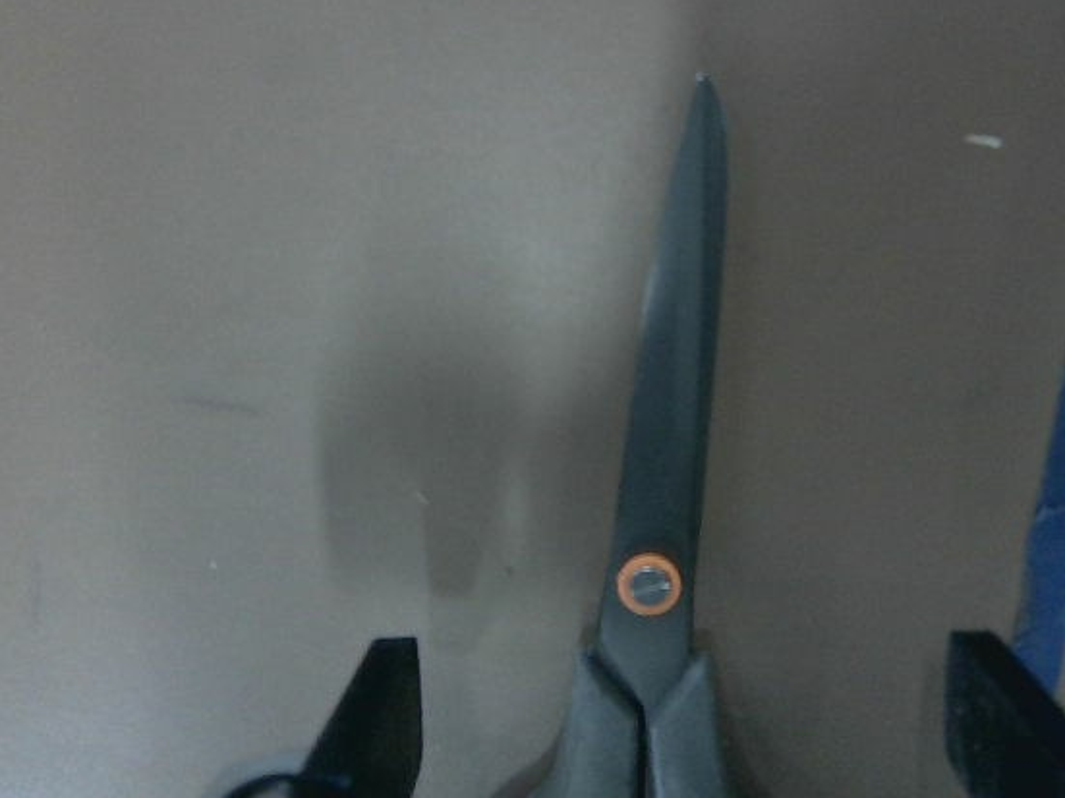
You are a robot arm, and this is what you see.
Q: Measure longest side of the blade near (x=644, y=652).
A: 10.1 centimetres.
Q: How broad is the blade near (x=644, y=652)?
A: 1.3 centimetres.
